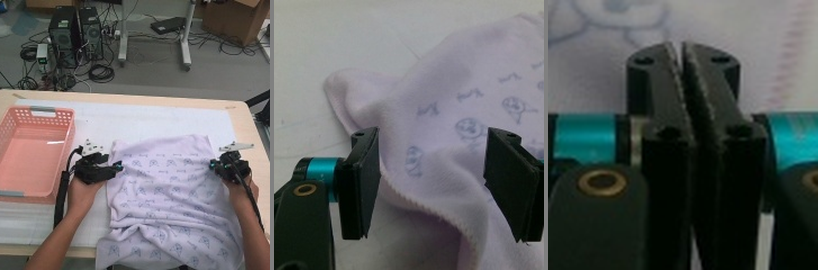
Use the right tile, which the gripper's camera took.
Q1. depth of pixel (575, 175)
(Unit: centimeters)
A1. 7.0 cm

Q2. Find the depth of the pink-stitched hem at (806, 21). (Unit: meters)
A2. 0.136 m

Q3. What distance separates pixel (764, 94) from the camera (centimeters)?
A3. 12.6 cm

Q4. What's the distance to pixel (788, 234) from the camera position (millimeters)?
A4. 71 mm

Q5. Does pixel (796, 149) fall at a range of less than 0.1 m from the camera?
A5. Yep

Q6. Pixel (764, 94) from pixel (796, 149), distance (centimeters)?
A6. 4.6 cm

